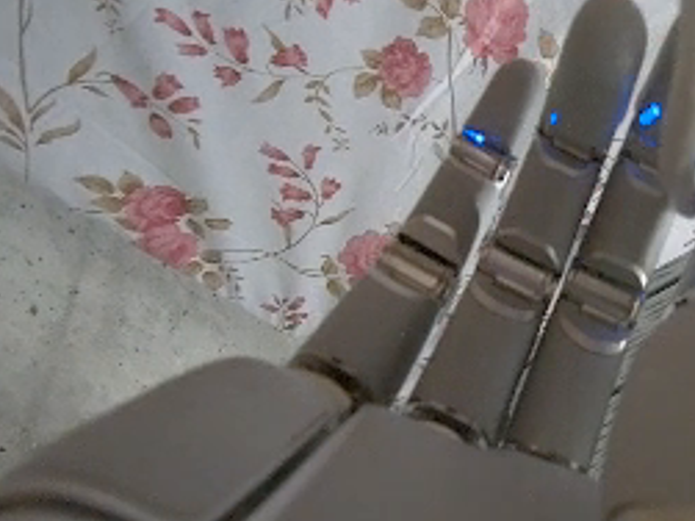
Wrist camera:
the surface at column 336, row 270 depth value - 71.9 cm
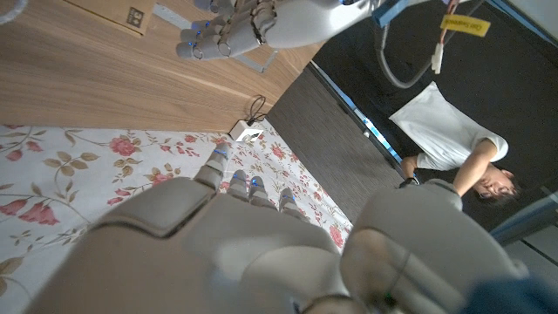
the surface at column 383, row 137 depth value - 183.3 cm
